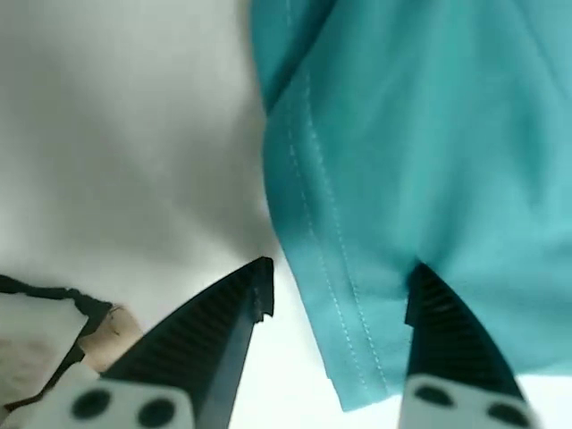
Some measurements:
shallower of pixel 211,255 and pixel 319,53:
Pixel 319,53
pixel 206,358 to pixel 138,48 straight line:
2.9 inches
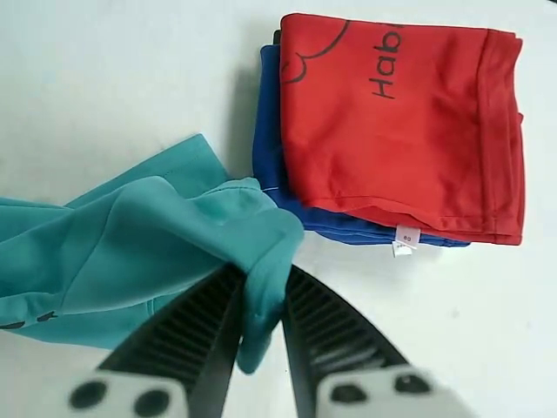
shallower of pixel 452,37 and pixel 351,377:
Pixel 351,377
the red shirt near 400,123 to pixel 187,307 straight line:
7.9 inches
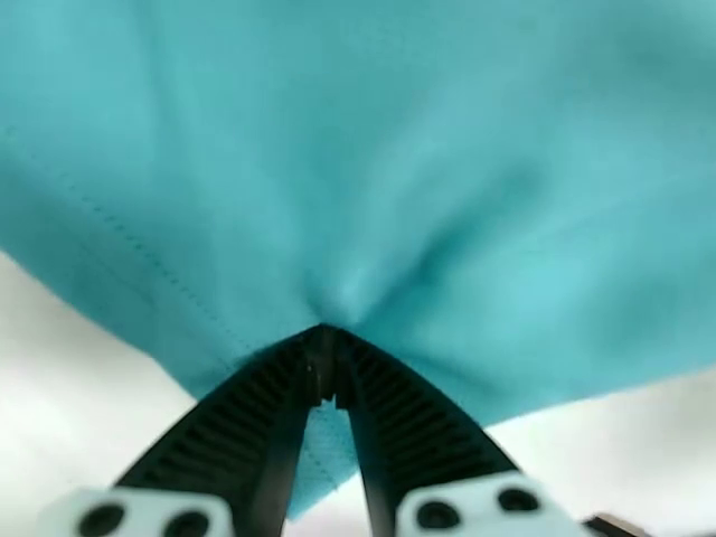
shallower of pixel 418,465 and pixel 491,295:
Pixel 418,465
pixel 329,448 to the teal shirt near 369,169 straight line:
2.8 inches
